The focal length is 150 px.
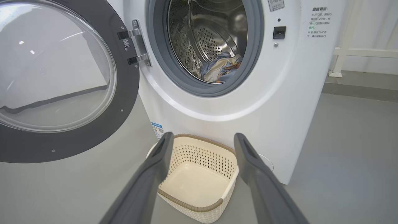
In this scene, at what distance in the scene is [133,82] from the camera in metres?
0.481

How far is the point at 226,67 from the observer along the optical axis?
1.779 ft

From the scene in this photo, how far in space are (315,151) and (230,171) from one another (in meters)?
0.374

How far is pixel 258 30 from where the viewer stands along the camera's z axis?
0.992 ft

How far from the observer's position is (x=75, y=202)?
540mm

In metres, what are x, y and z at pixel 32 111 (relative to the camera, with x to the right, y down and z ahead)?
(-0.373, 0.001, 0.323)

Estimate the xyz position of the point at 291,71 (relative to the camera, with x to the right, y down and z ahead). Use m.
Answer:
(0.184, -0.078, 0.298)

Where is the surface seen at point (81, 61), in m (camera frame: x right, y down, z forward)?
(-0.288, -0.123, 0.365)

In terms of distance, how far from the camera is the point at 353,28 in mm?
772

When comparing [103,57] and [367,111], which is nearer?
[103,57]

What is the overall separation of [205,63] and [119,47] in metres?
0.306

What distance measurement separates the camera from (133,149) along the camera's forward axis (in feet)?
2.442

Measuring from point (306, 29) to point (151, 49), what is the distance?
0.403m

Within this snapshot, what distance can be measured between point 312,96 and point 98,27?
51.6cm

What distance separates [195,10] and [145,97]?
16.62 inches

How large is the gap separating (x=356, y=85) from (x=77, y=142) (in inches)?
52.13

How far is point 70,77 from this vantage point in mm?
360

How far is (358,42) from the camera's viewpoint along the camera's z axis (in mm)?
818

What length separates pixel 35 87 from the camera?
12.51 inches

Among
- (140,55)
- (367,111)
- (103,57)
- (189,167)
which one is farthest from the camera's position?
(367,111)

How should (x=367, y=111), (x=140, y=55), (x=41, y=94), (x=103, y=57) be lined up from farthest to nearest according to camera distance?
(x=367, y=111), (x=140, y=55), (x=103, y=57), (x=41, y=94)

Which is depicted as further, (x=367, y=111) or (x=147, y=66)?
(x=367, y=111)

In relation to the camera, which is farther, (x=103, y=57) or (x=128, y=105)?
(x=128, y=105)
